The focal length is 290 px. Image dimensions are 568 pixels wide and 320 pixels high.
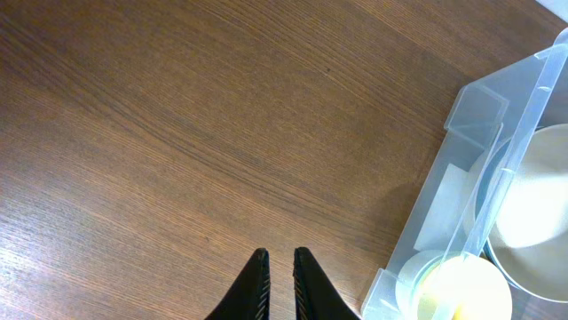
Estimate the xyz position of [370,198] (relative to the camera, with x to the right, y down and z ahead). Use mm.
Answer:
(111, 49, 374)

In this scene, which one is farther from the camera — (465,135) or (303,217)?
(465,135)

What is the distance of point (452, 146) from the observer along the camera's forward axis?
1.270 feet

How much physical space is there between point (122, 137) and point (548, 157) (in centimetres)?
53.3

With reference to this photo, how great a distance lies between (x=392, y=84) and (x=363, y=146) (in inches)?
3.56

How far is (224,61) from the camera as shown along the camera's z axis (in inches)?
13.59

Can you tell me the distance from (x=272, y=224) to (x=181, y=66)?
218 mm

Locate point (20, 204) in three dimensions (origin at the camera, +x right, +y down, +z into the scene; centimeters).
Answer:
(-29.0, 4.8, 31.3)

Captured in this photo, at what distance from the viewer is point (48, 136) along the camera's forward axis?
0.317 m

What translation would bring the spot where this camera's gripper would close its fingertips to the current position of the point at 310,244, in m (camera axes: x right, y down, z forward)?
(0.033, 0.071, 0.267)

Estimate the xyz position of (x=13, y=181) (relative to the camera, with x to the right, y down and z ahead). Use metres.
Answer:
(-0.297, 0.023, 0.312)

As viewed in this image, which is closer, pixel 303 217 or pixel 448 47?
pixel 303 217

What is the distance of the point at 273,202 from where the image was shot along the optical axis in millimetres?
355

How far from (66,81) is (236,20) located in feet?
0.674

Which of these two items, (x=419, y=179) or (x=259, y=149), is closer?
(x=259, y=149)

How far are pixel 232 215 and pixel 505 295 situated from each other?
0.328m

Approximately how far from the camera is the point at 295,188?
359mm

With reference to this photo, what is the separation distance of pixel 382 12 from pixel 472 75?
154 mm

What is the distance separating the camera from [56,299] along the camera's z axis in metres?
0.319

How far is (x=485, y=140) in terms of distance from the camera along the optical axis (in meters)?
0.394

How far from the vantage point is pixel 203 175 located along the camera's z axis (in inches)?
13.48

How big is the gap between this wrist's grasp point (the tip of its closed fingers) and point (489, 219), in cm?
23.8

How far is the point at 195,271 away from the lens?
0.342 m

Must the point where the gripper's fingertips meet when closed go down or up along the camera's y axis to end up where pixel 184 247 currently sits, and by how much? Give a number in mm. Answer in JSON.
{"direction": "down", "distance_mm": 69}

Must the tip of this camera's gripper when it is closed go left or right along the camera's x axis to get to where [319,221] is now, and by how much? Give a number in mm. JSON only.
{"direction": "right", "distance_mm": 45}
